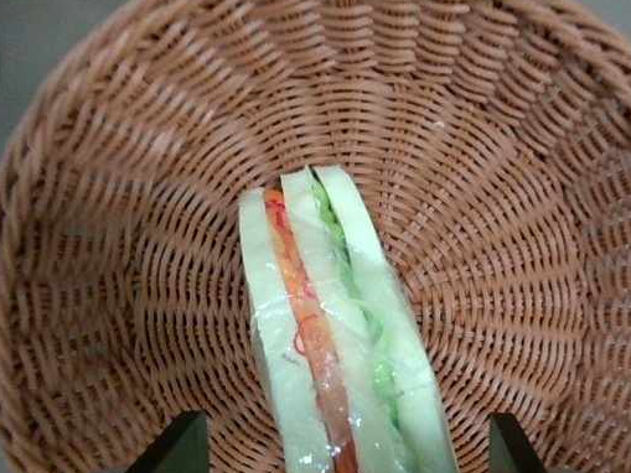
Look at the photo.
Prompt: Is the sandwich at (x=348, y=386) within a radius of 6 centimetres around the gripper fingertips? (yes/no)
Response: Yes.

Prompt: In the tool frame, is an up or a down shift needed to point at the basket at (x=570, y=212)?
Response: Up.

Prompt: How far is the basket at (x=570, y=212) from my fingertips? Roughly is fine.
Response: Around 14 centimetres.

